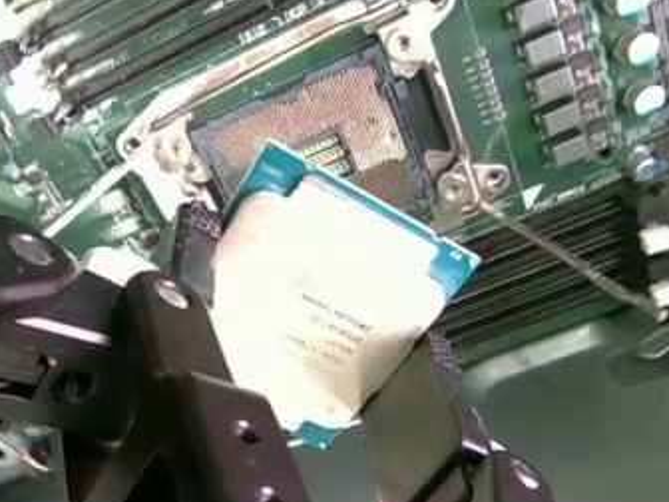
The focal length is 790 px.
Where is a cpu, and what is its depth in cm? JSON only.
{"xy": [335, 301], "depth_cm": 14.4}
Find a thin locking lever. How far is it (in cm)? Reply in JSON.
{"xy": [568, 261], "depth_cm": 24.6}
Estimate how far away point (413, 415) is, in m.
0.143
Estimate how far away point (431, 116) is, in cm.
22.4
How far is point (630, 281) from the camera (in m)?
0.250
